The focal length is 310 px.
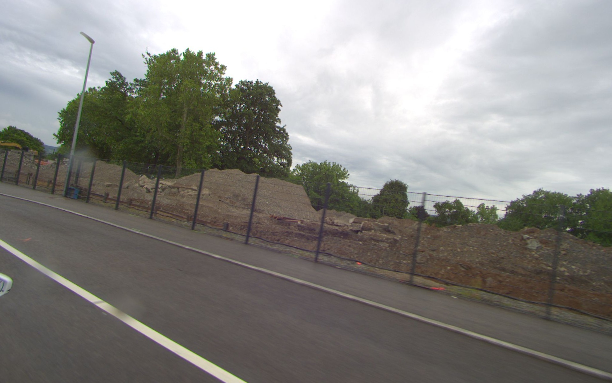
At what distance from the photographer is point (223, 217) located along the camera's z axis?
83.3 feet

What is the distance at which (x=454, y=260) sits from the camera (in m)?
15.9

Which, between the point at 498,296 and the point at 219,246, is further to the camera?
the point at 498,296

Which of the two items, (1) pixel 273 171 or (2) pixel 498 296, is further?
(1) pixel 273 171

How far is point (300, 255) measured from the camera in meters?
9.27

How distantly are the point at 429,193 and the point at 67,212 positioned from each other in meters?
11.8

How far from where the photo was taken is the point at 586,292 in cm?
1241

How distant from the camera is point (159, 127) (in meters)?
44.3

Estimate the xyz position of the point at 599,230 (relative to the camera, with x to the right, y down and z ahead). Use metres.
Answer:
(59.12, 5.92, 63.73)

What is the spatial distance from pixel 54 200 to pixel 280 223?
1327 centimetres

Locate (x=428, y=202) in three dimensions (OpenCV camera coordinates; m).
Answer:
(2.72, 0.05, 7.08)

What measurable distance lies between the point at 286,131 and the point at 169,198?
2774 centimetres

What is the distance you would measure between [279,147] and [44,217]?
4701cm

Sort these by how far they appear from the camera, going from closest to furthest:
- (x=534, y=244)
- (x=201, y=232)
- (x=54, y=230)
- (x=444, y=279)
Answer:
(x=54, y=230)
(x=201, y=232)
(x=444, y=279)
(x=534, y=244)

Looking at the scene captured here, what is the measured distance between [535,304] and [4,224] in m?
15.9

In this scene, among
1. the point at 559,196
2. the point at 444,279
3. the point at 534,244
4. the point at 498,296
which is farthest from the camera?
the point at 559,196

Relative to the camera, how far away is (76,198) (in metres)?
15.7

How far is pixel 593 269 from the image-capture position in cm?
1535

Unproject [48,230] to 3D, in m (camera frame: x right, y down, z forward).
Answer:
(-6.15, 0.70, 7.47)

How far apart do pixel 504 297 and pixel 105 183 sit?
3781cm

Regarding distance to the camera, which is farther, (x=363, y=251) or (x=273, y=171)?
(x=273, y=171)

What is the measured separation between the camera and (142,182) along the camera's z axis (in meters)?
37.6

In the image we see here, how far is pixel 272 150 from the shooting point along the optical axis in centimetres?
5327
